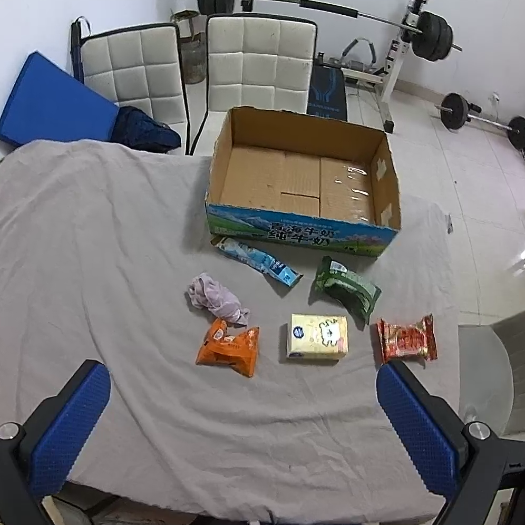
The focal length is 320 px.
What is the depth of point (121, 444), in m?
0.45
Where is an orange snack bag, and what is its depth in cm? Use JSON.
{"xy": [221, 349], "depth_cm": 49.6}
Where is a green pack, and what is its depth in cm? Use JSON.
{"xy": [335, 280], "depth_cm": 53.8}
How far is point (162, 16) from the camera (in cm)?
140.0
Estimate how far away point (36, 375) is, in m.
0.48
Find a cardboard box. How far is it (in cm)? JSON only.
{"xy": [291, 178], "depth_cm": 64.3}
